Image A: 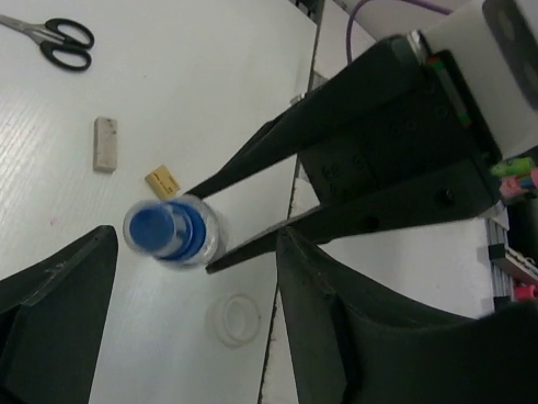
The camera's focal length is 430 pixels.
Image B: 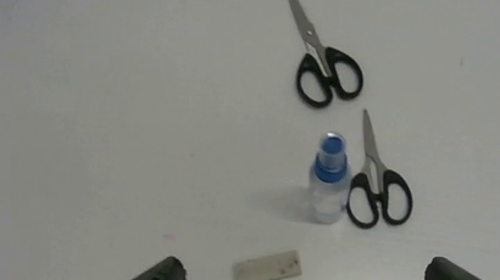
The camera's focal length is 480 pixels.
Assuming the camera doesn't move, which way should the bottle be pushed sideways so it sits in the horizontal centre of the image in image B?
left
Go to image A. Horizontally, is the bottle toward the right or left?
left
